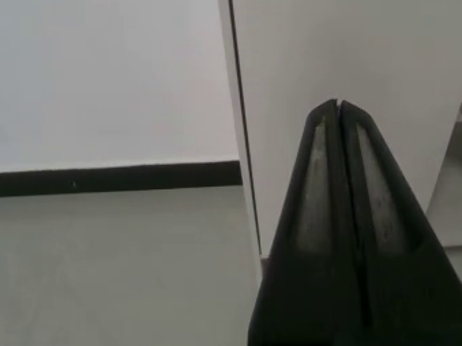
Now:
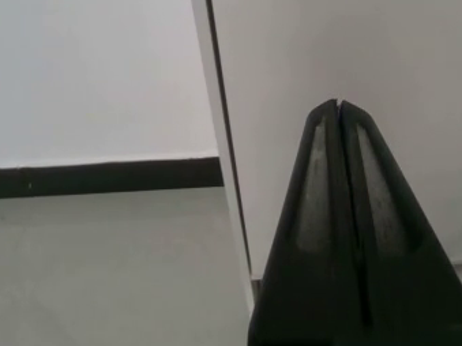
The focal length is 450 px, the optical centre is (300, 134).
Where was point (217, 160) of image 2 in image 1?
[236, 161]
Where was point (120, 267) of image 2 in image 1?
[153, 251]
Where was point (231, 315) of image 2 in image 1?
[244, 289]
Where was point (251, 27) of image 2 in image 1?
[269, 82]
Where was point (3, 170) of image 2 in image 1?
[54, 171]
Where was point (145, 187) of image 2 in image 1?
[170, 185]
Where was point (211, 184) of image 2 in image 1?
[231, 183]
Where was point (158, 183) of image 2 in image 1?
[182, 182]
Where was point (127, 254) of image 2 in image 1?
[158, 240]
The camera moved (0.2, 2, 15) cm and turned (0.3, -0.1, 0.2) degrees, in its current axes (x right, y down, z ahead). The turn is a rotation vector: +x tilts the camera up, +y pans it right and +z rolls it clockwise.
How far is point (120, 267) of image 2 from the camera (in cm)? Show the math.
In image 1: (153, 251)
Lens distortion: small
Corrected for the turn = (153, 251) rotated by (-0.3, 0.1, -0.2) degrees = (154, 254)
Parallax in x = 154 − 120 = 34 px
Pixels from centre = 154 − 300 = -146 px
Depth = (focal length × move right − pixels from centre × move ahead) / parallax = (450 × 0.2 − (-146) × 15) / 34 = (90 − (-2190)) / 34 = 2280 / 34 = 67.1 cm
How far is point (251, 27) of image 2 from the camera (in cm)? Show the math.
In image 1: (269, 82)
Lens distortion: small
Corrected for the turn = (269, 82) rotated by (-0.3, 0.1, -0.2) degrees = (270, 84)
Parallax in y = 84 − 27 = 57 px
Pixels from centre = 84 − 134 = -50 px
Depth = (focal length × move down − pixels from centre × move ahead) / parallax = (450 × 2 − (-50) × 15) / 57 = (900 − (-750)) / 57 = 1650 / 57 = 28.9 cm
